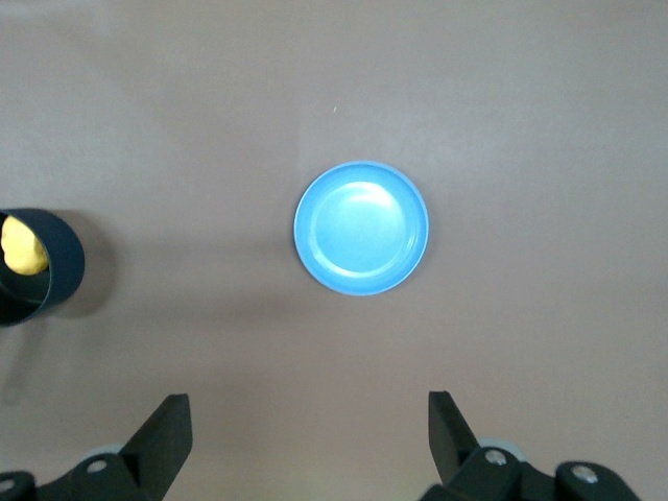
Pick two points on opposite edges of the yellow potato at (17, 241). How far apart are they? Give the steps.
Real size ≈ 8.7 cm
Edge pixels: (6, 218), (33, 274)
Size in pixels = √((33 − 6)² + (274 − 218)²) = 62 px
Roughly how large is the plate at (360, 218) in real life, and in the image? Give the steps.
Real size ≈ 19.6 cm
Edge pixels: (294, 228), (428, 228)
Size in pixels = 428 − 294 = 134 px
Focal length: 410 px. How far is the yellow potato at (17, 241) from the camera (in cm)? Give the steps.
Depth = focal length × real size / size in pixels = 410 × 8.7 / 62 = 57.5 cm
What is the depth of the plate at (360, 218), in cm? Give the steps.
Depth = focal length × real size / size in pixels = 410 × 19.6 / 134 = 60.0 cm
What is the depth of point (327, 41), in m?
0.574
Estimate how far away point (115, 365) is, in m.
0.661
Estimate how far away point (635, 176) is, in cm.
59.3
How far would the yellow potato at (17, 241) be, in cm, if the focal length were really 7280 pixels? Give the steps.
Depth = focal length × real size / size in pixels = 7280 × 8.7 / 62 = 1021.5 cm
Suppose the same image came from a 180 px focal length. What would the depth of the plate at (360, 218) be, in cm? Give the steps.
Depth = focal length × real size / size in pixels = 180 × 19.6 / 134 = 26.3 cm
